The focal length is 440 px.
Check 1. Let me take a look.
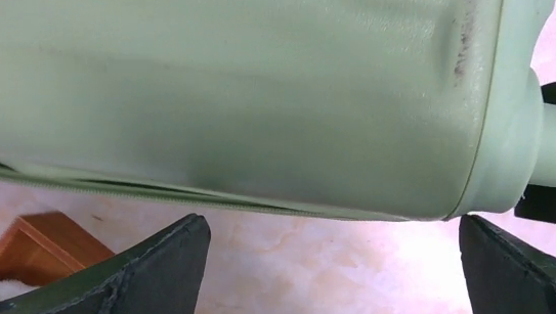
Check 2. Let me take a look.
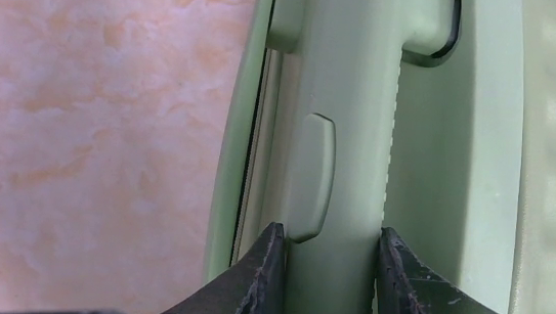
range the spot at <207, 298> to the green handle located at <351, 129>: 68 millimeters
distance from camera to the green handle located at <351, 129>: 130 millimeters
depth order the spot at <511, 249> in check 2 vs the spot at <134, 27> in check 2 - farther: the spot at <134, 27> in check 2
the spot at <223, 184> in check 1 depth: 122 millimeters
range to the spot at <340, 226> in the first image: 342 millimeters
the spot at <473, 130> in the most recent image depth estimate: 135 millimeters
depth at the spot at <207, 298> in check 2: 82 millimeters
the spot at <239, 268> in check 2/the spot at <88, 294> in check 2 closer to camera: the spot at <239, 268> in check 2
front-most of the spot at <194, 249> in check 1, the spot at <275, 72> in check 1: the spot at <275, 72> in check 1
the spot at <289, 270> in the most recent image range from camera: 100 millimeters
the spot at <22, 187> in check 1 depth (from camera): 372 millimeters
